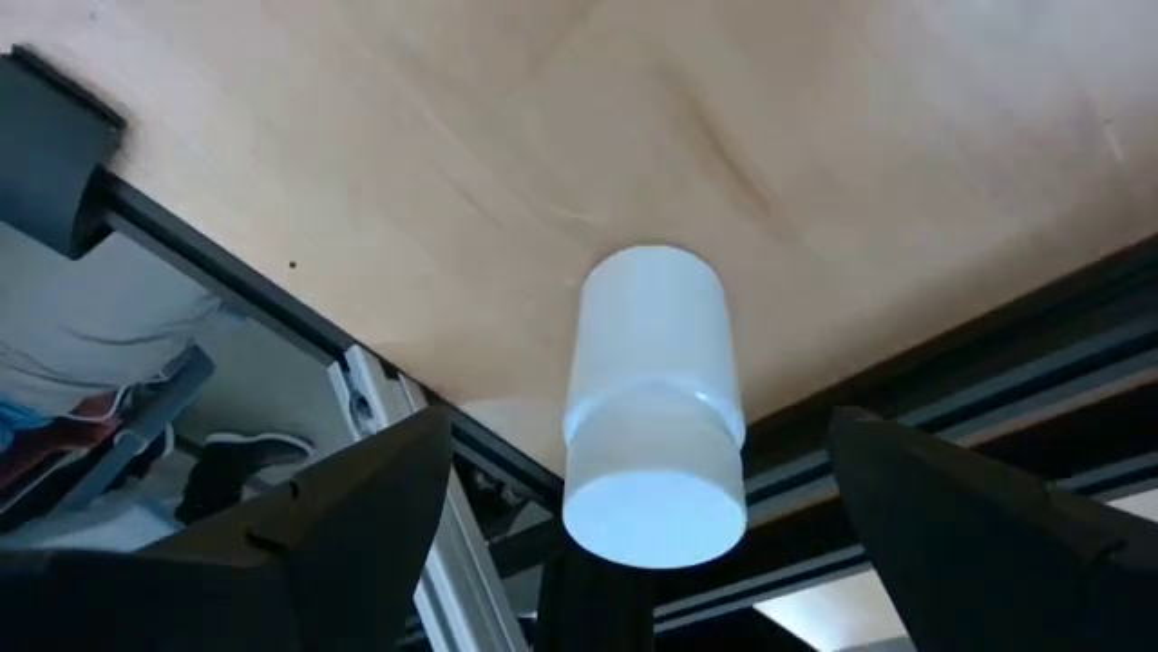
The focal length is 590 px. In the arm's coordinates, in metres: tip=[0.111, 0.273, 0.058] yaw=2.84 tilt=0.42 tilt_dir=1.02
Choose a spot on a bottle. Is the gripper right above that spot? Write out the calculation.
Bottle: at (655, 408)
Where the gripper would land: (647, 225)
Gap right in the picture ≈ 0.004 m
Gap up in the picture ≈ -0.010 m
Picture right, in the arm's axes = (cos(yaw), sin(yaw)) = (cos(2.84), sin(2.84)) = (-0.955, 0.297)
Picture up, in the arm's axes = (-sin(yaw), cos(yaw)) = (-0.297, -0.955)
Move = gap right * picture right + gap up * picture up = 0.004 * (-0.955, 0.297) + (-0.010) * (-0.297, -0.955) = (-0.001, 0.011) m
Target = tip + move = (0.111, 0.273) + (-0.001, 0.011) = (0.110, 0.284) m
Distance to move = sqrt((-0.001)^2 + 0.011^2) = 0.011 m
Lined up (within 0.02 m)? 0.011 < 0.02, so yes
